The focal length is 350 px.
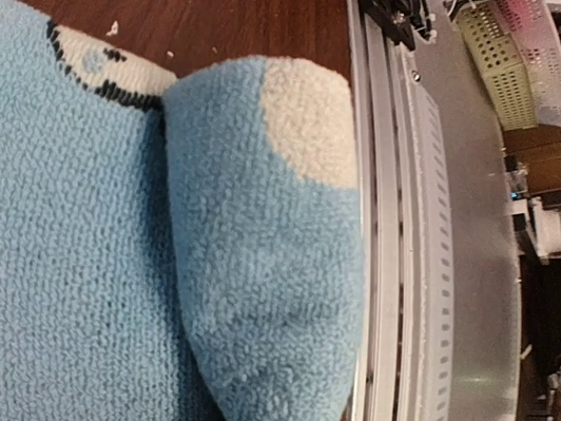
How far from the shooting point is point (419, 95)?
0.819ft

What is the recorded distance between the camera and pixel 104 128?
0.07m

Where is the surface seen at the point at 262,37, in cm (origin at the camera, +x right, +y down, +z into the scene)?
(-0.7, -7.1, 13.4)

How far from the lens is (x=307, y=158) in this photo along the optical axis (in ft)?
0.21

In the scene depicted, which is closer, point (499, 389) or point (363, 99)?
point (363, 99)

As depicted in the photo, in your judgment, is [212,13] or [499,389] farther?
[499,389]

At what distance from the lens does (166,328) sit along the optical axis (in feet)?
0.23

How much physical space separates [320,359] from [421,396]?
158 millimetres

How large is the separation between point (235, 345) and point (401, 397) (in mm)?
145

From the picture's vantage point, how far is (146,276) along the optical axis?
0.225 ft

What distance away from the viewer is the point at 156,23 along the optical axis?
9.9cm

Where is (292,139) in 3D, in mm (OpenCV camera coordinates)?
(2, -13, 65)

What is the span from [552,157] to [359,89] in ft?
8.02

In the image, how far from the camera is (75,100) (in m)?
0.06

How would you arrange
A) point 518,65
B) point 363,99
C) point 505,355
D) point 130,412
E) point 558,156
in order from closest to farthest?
point 130,412, point 363,99, point 505,355, point 518,65, point 558,156

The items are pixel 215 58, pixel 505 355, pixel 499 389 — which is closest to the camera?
pixel 215 58

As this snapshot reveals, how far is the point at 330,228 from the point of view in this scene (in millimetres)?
66

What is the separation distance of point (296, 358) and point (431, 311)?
0.17 meters

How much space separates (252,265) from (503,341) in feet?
1.52

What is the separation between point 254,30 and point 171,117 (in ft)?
0.27

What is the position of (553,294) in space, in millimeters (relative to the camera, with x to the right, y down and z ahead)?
(700, 200, 705)

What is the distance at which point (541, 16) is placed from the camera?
1.301 ft

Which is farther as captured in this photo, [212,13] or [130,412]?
[212,13]
